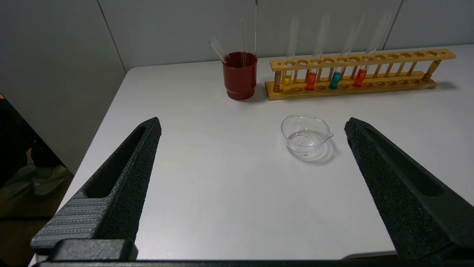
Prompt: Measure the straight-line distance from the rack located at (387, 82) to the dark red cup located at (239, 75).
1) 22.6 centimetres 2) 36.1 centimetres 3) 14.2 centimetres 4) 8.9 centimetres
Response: 2)

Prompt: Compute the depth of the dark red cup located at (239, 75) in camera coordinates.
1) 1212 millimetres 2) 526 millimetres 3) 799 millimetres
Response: 2)

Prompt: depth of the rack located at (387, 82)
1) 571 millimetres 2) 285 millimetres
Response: 1)

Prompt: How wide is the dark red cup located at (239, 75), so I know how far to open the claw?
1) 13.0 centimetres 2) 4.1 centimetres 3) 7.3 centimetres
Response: 3)

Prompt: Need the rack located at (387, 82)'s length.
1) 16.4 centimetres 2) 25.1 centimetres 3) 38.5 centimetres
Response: 3)

